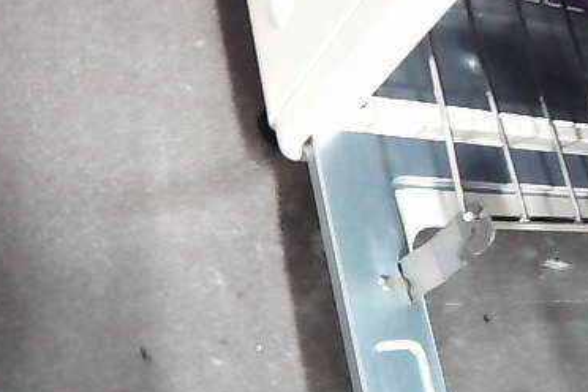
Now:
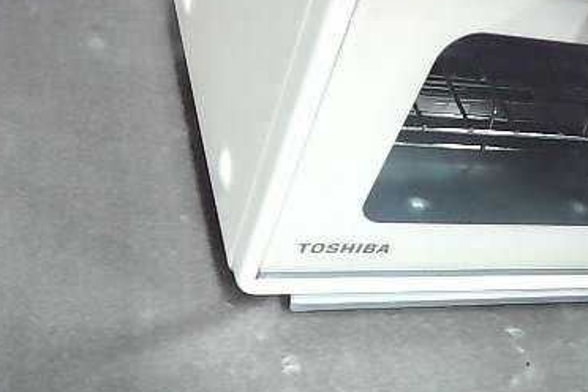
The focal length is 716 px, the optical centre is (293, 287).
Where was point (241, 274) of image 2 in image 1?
[285, 135]
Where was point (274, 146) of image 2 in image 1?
out of view
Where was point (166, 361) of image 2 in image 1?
[185, 226]
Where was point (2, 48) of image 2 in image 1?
out of view
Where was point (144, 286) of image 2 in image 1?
[157, 130]
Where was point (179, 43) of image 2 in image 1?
out of view
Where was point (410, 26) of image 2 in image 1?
out of view
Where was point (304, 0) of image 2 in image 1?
out of view
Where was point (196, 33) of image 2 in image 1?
out of view
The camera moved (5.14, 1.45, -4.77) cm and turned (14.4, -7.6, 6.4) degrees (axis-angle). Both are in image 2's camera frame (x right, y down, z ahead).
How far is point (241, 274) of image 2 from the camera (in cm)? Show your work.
In image 1: (285, 135)
Lens distortion: small
Corrected for the turn = (285, 135) rotated by (-14.4, 7.6, -6.4) degrees = (373, 313)
Shift in x = 373 - 241 = 132 px
Pixels from centre = 373 - 293 = 80 px
Depth = (focal length · move right - pixels from centre · move ahead) / shift = (716 · 5.14 - 80 · (-4.77)) / 132 = (3680.24 - (-381.6)) / 132 = 4061.84 / 132 = 30.8 cm
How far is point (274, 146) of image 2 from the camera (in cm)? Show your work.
In image 1: out of view, so can't triangulate
Estimated depth ≈ 25.0 cm
